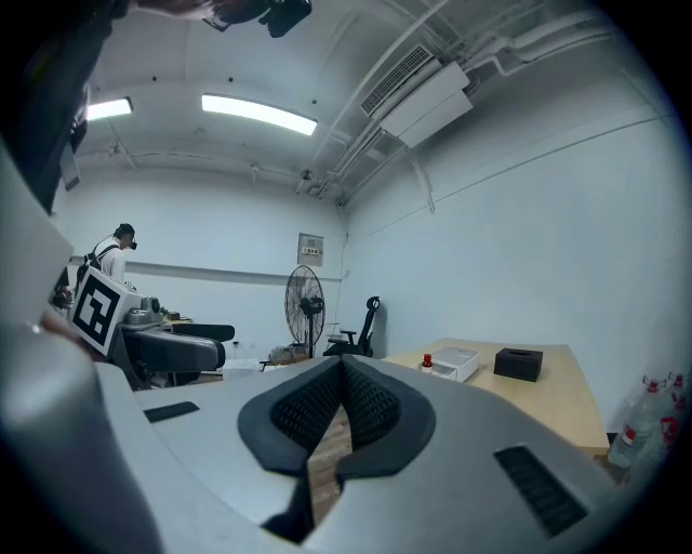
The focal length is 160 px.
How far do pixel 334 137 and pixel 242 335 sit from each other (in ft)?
9.92

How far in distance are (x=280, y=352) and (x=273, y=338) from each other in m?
0.29

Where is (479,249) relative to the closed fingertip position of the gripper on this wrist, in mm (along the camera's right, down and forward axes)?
(1133, -263, 1041)

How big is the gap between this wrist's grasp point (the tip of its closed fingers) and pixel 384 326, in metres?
2.08

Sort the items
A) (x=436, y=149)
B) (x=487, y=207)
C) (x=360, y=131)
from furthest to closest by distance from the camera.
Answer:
(x=360, y=131), (x=436, y=149), (x=487, y=207)

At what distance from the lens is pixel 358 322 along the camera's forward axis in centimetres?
249.0

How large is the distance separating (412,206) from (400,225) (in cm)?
27.8

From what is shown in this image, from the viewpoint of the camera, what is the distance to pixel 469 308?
118.3 centimetres

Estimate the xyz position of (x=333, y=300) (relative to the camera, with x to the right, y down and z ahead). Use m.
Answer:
(-0.218, 0.452, 2.798)

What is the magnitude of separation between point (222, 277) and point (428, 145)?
3.27 metres

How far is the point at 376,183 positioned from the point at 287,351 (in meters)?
2.89

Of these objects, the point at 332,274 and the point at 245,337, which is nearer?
the point at 245,337

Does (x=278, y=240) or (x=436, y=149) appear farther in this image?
(x=278, y=240)

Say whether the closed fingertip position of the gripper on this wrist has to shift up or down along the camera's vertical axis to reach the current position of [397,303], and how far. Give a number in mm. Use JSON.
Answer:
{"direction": "down", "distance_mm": 298}

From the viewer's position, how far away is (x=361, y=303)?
2.48 metres

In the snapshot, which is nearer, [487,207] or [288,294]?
[487,207]

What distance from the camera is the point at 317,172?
95.92 inches

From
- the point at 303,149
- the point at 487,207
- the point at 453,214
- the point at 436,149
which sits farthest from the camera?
the point at 303,149

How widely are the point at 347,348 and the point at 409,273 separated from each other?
111.8 centimetres

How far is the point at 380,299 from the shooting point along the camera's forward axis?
215.5 centimetres

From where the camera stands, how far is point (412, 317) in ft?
5.54

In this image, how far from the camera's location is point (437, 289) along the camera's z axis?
1.47 meters

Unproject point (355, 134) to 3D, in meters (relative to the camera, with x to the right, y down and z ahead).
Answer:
(0.121, -1.864, 1.791)

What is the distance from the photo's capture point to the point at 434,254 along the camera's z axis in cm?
153.5

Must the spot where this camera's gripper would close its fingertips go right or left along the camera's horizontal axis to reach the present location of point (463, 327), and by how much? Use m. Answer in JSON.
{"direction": "right", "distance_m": 1.028}

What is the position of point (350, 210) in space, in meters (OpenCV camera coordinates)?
(0.090, -1.211, 2.979)

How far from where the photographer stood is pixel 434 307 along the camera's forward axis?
1.48m
